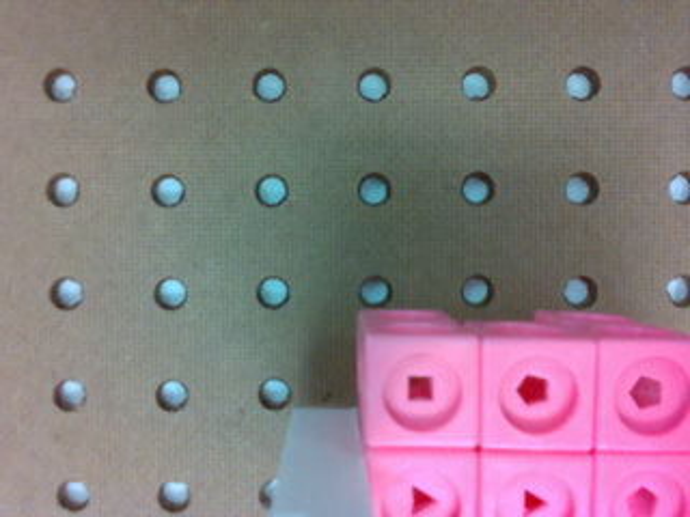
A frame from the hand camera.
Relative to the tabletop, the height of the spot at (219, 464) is 0 mm.
